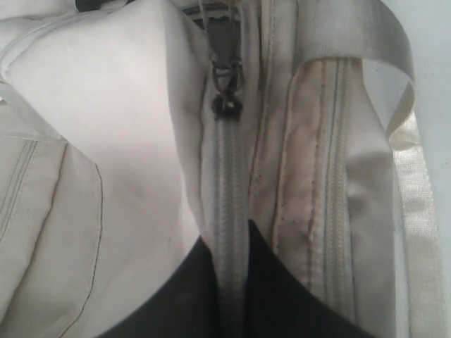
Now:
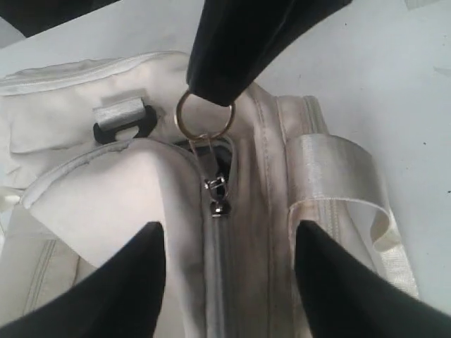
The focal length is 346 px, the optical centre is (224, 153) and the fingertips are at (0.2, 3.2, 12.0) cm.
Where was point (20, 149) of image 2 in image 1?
out of view
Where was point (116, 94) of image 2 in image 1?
out of view
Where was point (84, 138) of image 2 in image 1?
[62, 9]
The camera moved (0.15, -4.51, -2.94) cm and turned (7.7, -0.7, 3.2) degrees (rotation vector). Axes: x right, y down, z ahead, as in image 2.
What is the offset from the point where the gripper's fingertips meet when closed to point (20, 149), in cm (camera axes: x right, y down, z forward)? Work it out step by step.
Same point in image 1: out of view, so can't triangulate
Depth ~ 27.2 cm
Right of the camera = (x - centre x) * depth / focal length = (20 - 224) * 27.2 / 346 = -16.0 cm
Down from the camera = (y - centre y) * depth / focal length = (149 - 153) * 27.2 / 346 = -0.3 cm
From the fingertips = (right, down, depth) - fingertips = (-16.0, -0.3, 27.2) - (0.2, 3.2, 12.0) = (-16.2, -3.5, 15.2) cm
If I closed now, would that point be between the fingertips? no
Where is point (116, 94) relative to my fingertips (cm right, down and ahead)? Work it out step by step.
Same point in image 1: out of view, so can't triangulate
Depth ~ 25.6 cm
Right of the camera = (x - centre x) * depth / focal length = (116 - 224) * 25.6 / 346 = -8.0 cm
Down from the camera = (y - centre y) * depth / focal length = (94 - 153) * 25.6 / 346 = -4.4 cm
From the fingertips = (right, down, depth) - fingertips = (-8.0, -4.4, 25.6) - (0.2, 3.2, 12.0) = (-8.2, -7.6, 13.6) cm
If I closed now, would that point be between the fingertips? no
